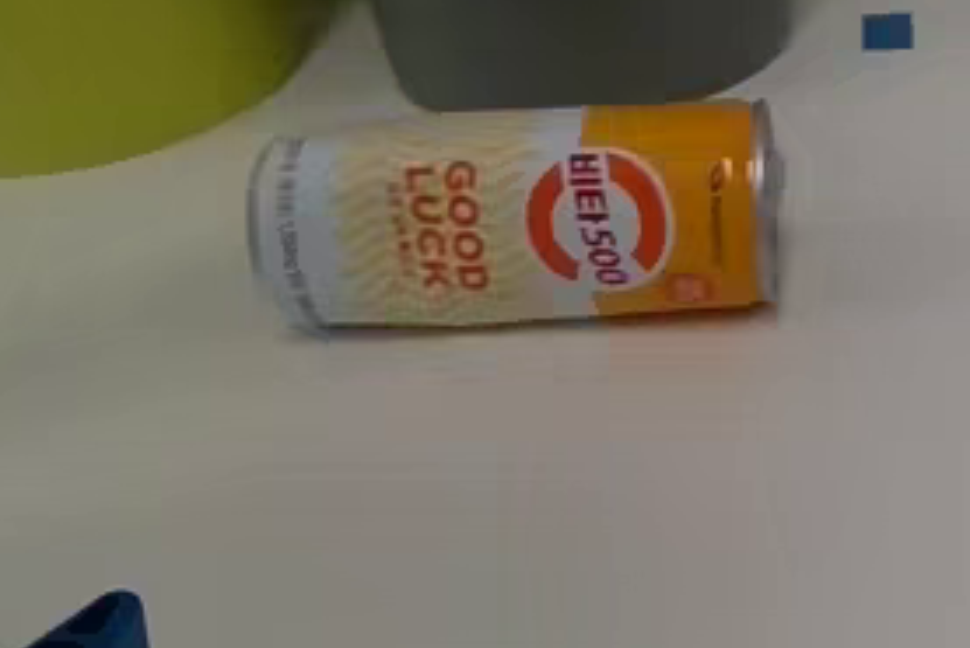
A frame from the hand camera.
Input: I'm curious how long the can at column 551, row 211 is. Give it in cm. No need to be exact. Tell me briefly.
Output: The physical length of the can at column 551, row 211 comes to roughly 13 centimetres.
